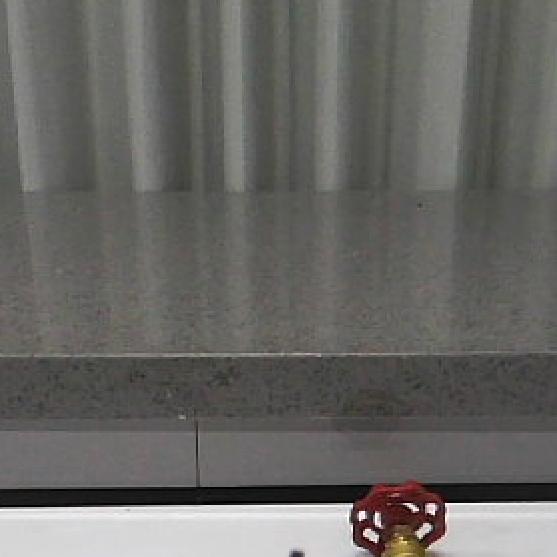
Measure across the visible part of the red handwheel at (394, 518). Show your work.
Real span ≈ 5.0 cm
Edge pixels: (351, 524), (444, 512)
Apparent span = √((444 − 351)² + (524 − 512)²) = 94 px
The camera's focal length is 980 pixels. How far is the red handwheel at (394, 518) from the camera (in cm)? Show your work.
Depth = focal length × real span / apparent span = 980 × 5.0 / 94 = 52.1 cm
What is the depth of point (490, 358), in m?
0.555
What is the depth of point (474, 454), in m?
0.593
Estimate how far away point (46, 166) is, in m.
1.101
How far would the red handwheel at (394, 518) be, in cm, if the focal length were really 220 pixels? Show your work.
Depth = focal length × real span / apparent span = 220 × 5.0 / 94 = 11.7 cm
